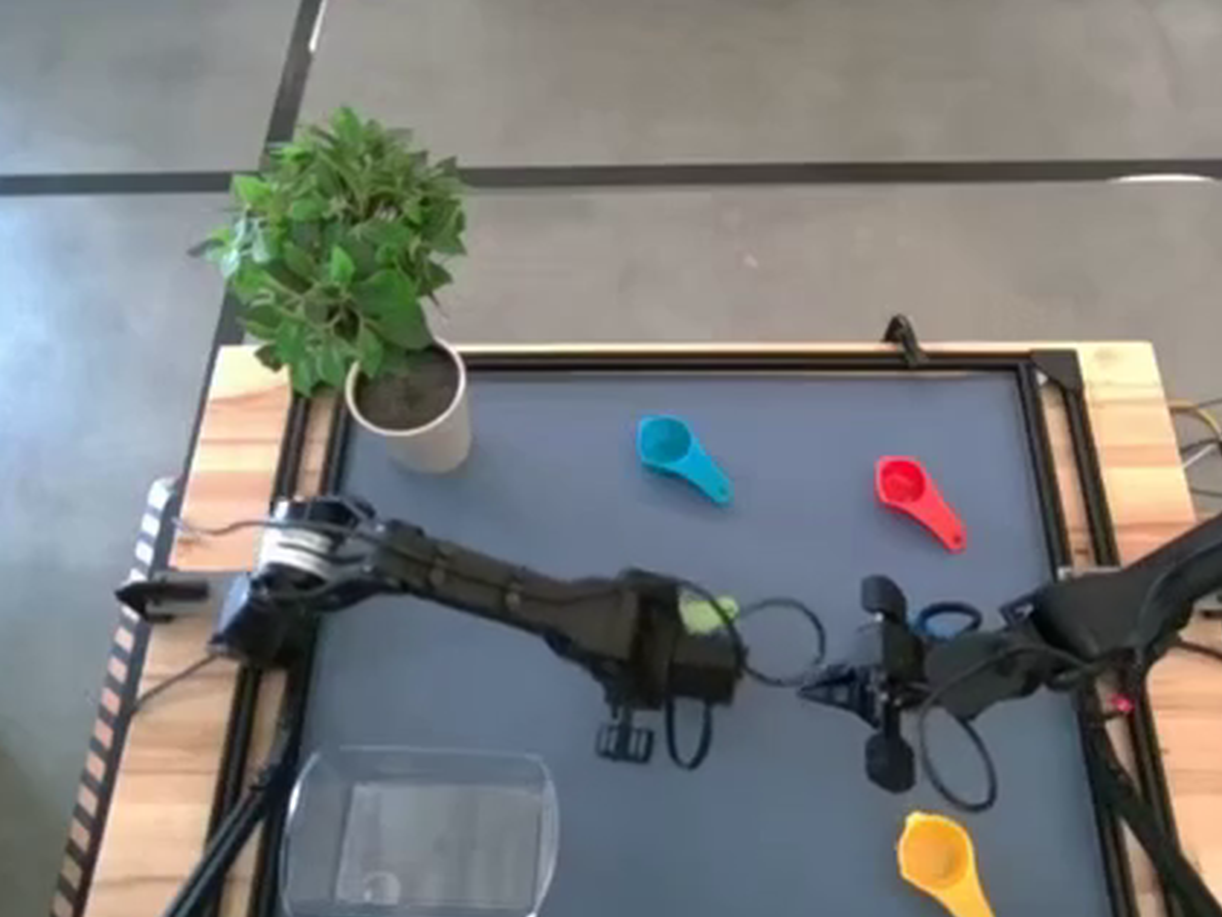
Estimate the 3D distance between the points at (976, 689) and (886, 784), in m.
0.13
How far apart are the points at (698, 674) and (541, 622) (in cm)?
15.2
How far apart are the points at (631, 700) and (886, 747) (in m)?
0.26
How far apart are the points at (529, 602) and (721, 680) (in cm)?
18.3
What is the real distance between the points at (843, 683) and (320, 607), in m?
0.45
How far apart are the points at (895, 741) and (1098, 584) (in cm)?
20.4
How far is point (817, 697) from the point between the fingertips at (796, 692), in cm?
2.6
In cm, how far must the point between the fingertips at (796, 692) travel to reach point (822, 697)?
3.2
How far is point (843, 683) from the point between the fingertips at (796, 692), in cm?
4.3
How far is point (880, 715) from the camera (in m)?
0.79
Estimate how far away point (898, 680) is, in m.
0.73
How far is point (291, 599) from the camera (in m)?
0.69
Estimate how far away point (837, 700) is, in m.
0.81
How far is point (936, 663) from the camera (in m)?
0.77
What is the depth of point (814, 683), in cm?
83.2
